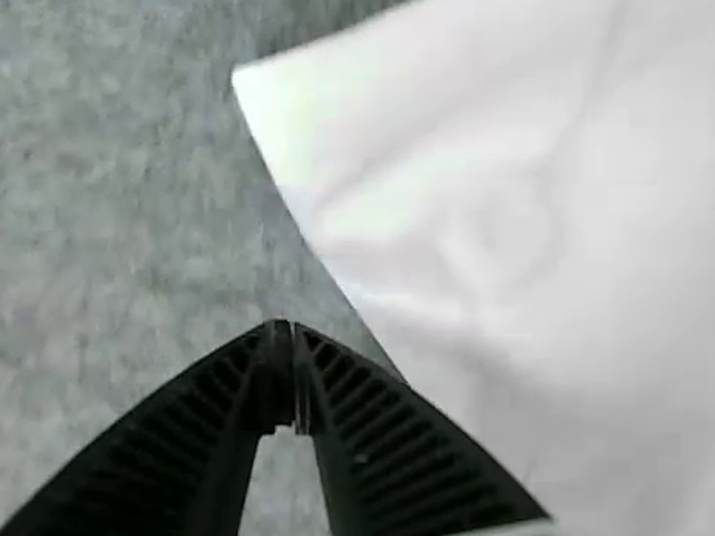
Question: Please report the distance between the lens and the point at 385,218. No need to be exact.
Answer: The point at 385,218 sits about 15 centimeters away.

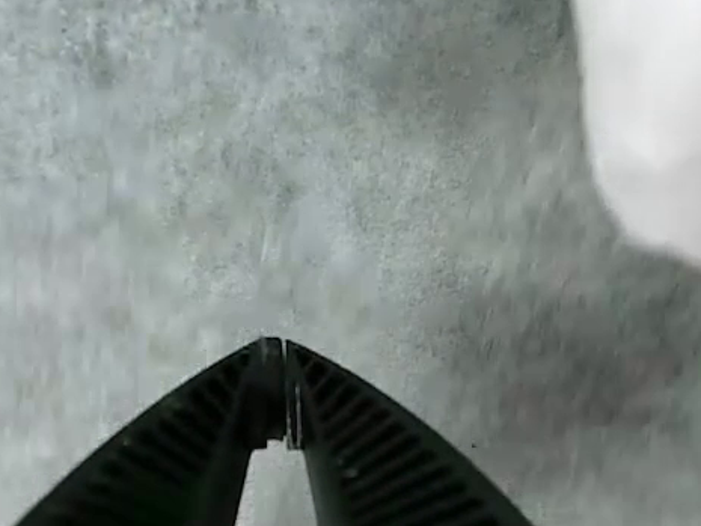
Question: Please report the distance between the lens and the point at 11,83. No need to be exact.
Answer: The point at 11,83 sits about 16 centimeters away.

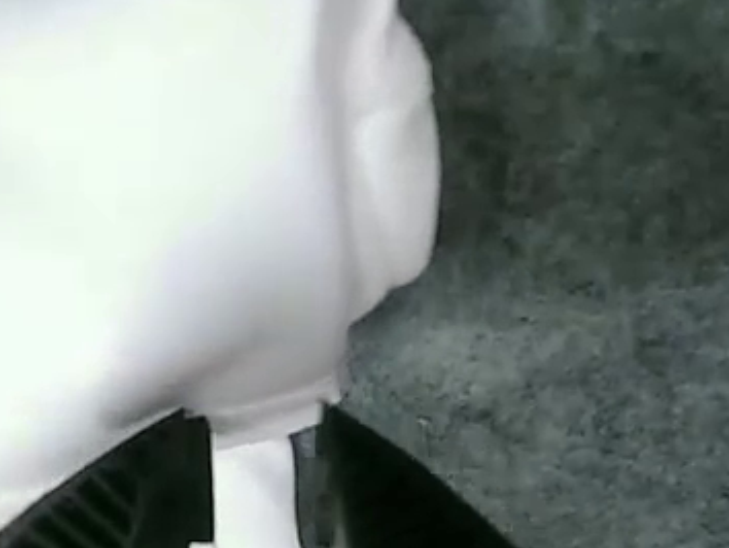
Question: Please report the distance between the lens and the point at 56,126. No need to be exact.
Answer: The point at 56,126 sits about 11 centimeters away.

